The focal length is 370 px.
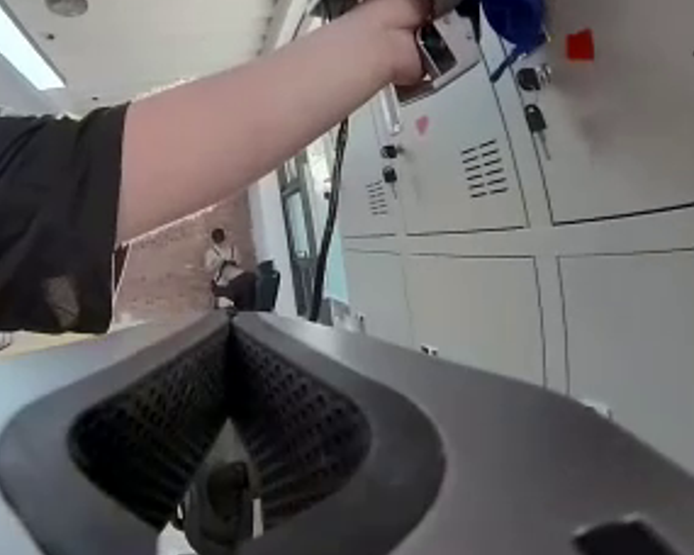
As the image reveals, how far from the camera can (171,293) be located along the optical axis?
368.3cm

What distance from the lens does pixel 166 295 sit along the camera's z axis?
3677mm

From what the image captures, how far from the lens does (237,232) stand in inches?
147.13

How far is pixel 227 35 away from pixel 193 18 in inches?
13.19

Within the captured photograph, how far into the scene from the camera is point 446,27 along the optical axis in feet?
0.820

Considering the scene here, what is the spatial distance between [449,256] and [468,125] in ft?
0.615

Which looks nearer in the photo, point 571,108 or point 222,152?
point 222,152

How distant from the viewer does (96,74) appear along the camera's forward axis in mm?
2059

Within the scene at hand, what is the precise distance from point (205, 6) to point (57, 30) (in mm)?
1001

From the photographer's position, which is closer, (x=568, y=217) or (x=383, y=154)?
(x=568, y=217)

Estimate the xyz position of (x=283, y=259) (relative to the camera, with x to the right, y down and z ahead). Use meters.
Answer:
(-0.609, -0.164, 3.654)

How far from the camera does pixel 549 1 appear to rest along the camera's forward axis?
273 millimetres

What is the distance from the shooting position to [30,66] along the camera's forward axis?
125.6cm

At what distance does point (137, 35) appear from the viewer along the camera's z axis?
68.58 inches

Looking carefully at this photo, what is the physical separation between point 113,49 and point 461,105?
2.560 meters

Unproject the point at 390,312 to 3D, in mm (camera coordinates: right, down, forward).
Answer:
(83, 68, 752)

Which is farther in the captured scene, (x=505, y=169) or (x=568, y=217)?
(x=505, y=169)
